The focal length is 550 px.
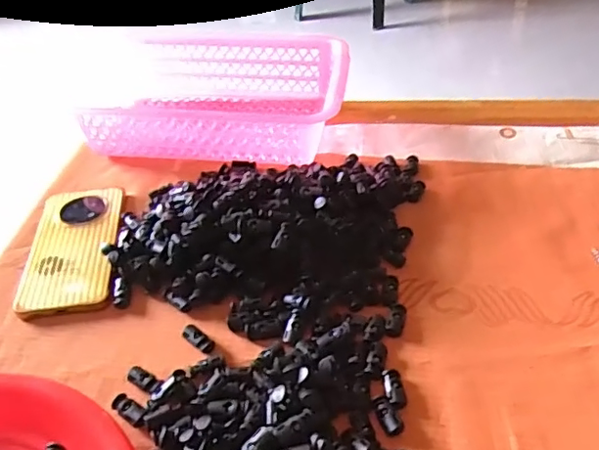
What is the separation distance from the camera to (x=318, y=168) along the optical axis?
55.4 centimetres

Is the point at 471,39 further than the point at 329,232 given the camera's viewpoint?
Yes

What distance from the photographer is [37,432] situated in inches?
14.31

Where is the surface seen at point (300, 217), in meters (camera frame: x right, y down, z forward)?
(0.001, -0.006, 0.468)

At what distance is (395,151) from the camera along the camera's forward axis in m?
0.62

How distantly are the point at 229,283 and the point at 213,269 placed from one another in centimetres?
1.8

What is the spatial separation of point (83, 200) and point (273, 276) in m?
0.24

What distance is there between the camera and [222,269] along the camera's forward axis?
0.46 meters

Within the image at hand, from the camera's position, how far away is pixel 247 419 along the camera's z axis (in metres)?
0.36

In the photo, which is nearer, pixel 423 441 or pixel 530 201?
pixel 423 441

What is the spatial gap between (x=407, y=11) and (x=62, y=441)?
2.34 meters

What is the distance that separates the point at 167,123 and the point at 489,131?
1.177 ft

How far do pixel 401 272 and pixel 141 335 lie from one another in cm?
22.3

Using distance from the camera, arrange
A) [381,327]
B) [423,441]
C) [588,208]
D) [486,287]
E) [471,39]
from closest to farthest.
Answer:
[423,441] < [381,327] < [486,287] < [588,208] < [471,39]

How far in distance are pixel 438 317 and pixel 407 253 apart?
72 millimetres

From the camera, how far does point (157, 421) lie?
37.3cm

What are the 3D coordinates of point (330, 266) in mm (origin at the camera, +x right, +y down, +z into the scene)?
(25, 34, 454)

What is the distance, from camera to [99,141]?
61.2 cm

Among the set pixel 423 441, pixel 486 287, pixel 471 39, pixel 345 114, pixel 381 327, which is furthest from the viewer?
pixel 471 39

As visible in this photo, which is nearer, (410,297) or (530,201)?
(410,297)

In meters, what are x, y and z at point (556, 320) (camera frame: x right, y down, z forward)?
(0.205, 0.076, 0.439)

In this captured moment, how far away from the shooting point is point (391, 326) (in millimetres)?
429

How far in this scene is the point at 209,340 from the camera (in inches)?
16.82
